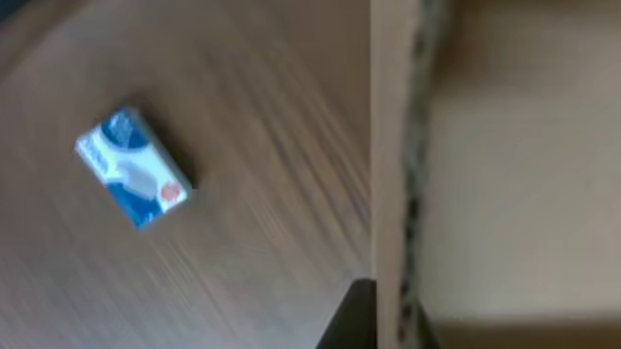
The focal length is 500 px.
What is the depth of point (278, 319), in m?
0.268
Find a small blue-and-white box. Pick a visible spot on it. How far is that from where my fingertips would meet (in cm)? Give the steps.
Where the fingertips would meet: at (383, 302), depth ≈ 9.5 cm
Small blue-and-white box: at (120, 149), depth ≈ 23.9 cm
Forward = object depth - fingertip depth = 23.9 - 9.5 = 14.4 cm
Right of the fingertips ≈ -12.7 cm
Down from the fingertips ≈ -2.0 cm
Total distance = √(forward² + right² + down²) = √(14.4² + (-12.7)² + (-2.0)²) = 19.3 cm
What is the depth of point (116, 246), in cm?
25.8
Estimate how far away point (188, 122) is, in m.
0.256
